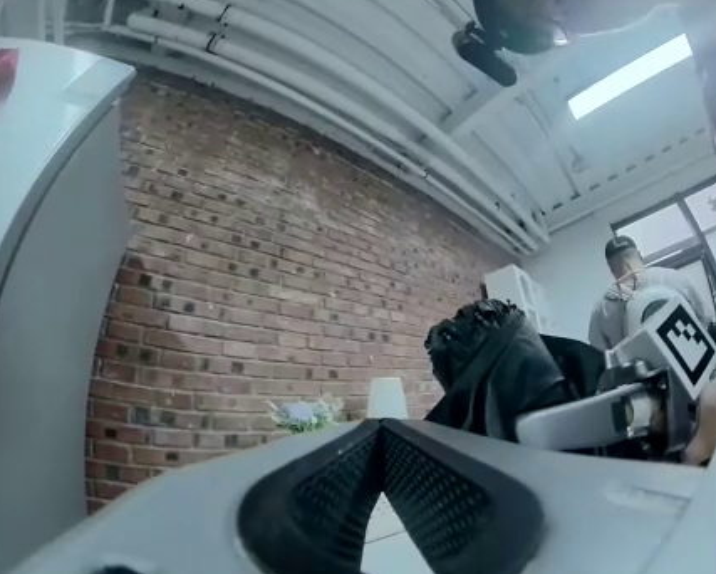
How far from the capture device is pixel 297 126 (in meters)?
1.354

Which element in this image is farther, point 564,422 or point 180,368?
point 180,368

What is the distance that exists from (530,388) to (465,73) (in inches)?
79.29

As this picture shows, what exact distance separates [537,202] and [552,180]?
33.3 centimetres

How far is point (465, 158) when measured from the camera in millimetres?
1565

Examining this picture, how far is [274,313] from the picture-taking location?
921 mm

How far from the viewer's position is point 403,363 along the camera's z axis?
3.898ft

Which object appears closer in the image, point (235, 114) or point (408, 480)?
point (408, 480)

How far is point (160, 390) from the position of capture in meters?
0.619

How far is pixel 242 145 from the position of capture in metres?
1.089

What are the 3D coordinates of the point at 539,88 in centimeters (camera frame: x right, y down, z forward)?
(128.8, -146.9, 132.6)

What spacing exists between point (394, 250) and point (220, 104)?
1247 millimetres

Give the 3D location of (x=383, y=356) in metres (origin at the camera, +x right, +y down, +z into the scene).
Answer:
(0.115, 0.322, 1.133)

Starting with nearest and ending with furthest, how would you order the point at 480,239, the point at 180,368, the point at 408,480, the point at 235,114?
the point at 408,480, the point at 180,368, the point at 235,114, the point at 480,239

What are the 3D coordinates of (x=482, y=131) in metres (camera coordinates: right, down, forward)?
(0.974, -1.254, 1.730)

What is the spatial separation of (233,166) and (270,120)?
1.510 feet

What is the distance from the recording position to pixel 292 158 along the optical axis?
4.075 ft

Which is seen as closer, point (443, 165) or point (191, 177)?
point (191, 177)

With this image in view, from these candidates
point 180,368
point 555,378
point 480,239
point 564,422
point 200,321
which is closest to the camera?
point 564,422

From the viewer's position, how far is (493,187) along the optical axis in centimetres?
178.0

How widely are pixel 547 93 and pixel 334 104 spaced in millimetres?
1583

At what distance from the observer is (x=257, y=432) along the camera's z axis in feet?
2.402

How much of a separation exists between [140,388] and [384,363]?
0.944 metres
